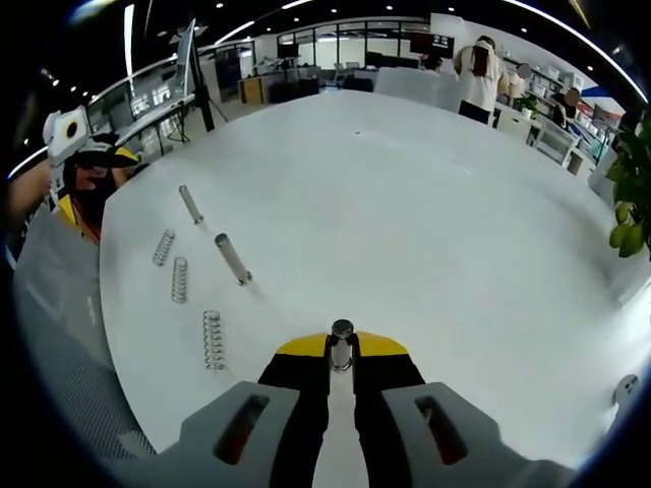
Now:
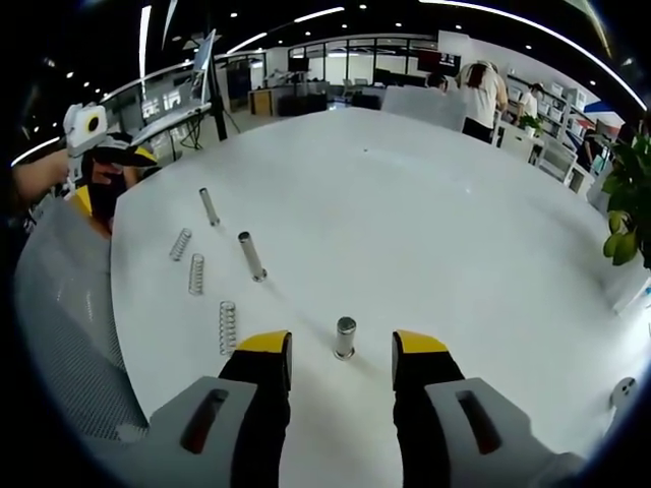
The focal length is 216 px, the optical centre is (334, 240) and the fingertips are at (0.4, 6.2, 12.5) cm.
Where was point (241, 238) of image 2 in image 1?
[218, 241]
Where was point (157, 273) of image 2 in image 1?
[143, 280]
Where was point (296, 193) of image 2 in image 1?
[283, 183]
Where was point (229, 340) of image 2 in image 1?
[215, 353]
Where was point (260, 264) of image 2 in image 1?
[243, 267]
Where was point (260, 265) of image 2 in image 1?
[244, 268]
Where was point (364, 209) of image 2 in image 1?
[357, 198]
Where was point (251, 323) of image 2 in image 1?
[238, 333]
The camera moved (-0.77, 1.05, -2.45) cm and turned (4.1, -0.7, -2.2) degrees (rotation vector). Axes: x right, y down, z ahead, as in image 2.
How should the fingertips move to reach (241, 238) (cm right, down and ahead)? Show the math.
Match in image 1: (218, 241)
Lens distortion: too large to triangulate
Depth by eye ≈ 17.8 cm
Right of the camera ≈ -8.2 cm
Down from the camera ≈ -0.1 cm
Offset = (right, down, depth) - fingertips = (-8.2, -0.1, 17.8) - (0.4, 6.2, 12.5) = (-8.6, -6.3, 5.3) cm
Between the fingers? no
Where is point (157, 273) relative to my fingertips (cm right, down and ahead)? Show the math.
Match in image 1: (143, 280)
Lens distortion: too large to triangulate
Depth by eye ≈ 21.1 cm
Right of the camera ≈ -23.5 cm
Down from the camera ≈ 4.5 cm
Offset = (right, down, depth) - fingertips = (-23.5, 4.5, 21.1) - (0.4, 6.2, 12.5) = (-23.9, -1.7, 8.6) cm
Between the fingers? no
